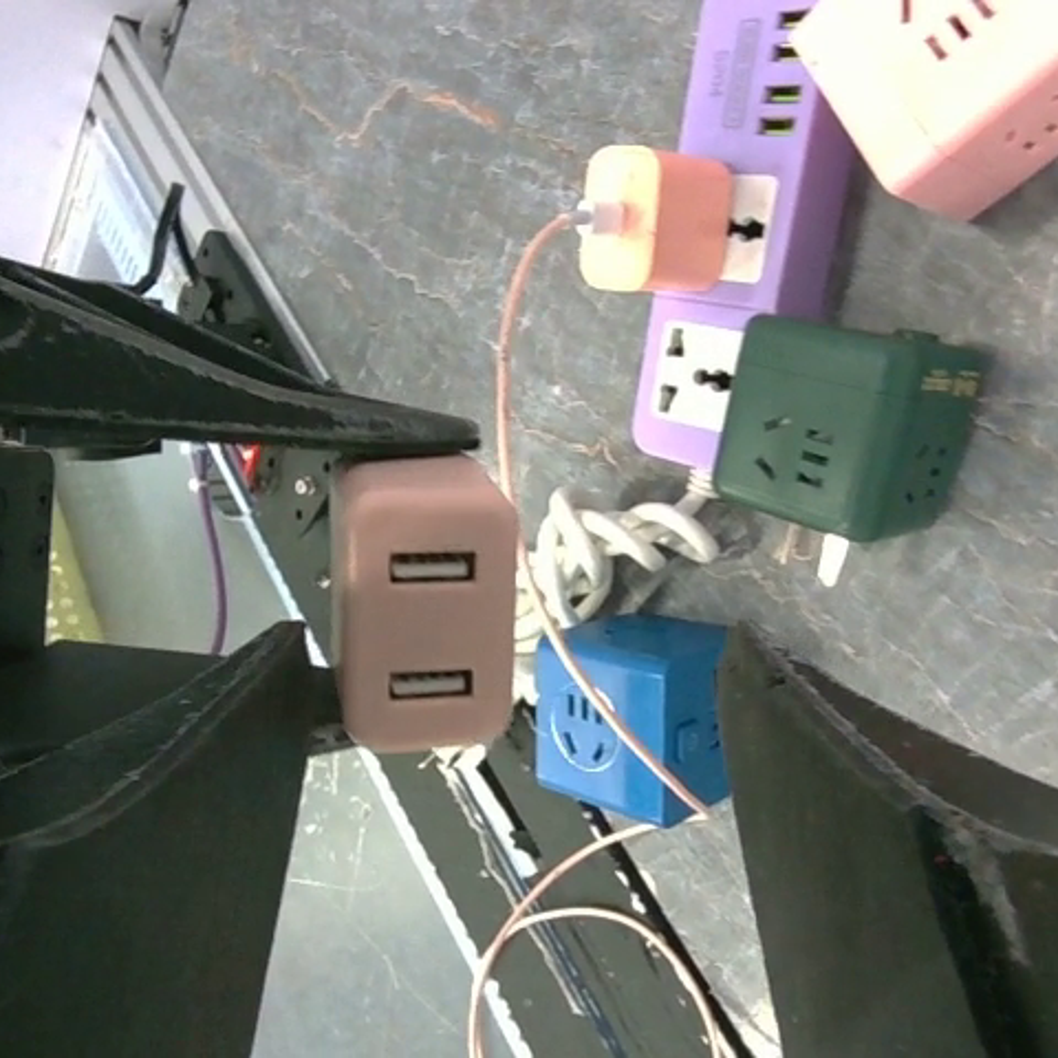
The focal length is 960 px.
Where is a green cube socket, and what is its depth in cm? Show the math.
Position in the image: (849, 413)
Opposite edges: (730, 399), (962, 454)
Size in the image = sqrt((962 - 730)^2 + (454 - 399)^2) = 238 px
Real size: about 7.1 cm
Distance = focal length * real size / size in the image = 960 * 7.1 / 238 = 28.6 cm
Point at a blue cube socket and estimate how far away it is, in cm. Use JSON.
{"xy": [649, 655], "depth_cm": 32.3}
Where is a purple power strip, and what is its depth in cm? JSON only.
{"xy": [759, 120], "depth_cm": 30.2}
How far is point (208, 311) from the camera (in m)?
0.583
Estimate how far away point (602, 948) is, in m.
0.421
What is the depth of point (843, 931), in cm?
9.1
